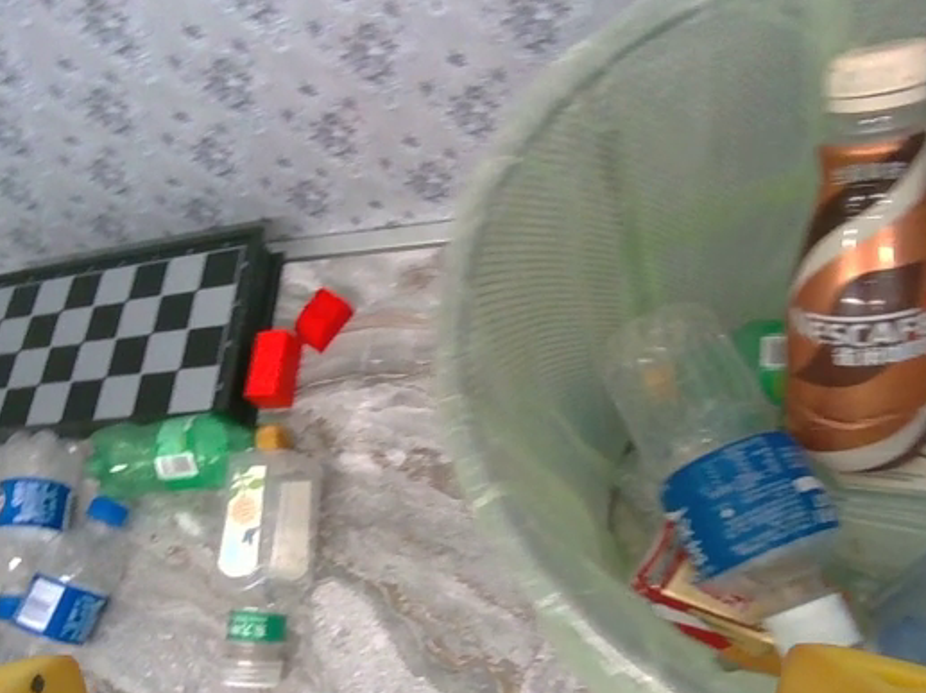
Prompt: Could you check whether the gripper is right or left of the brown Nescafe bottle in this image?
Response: left

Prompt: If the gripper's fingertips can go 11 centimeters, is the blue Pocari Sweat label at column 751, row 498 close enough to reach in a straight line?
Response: no

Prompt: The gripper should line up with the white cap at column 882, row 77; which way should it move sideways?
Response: right

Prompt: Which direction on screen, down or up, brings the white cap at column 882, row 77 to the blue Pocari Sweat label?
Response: down

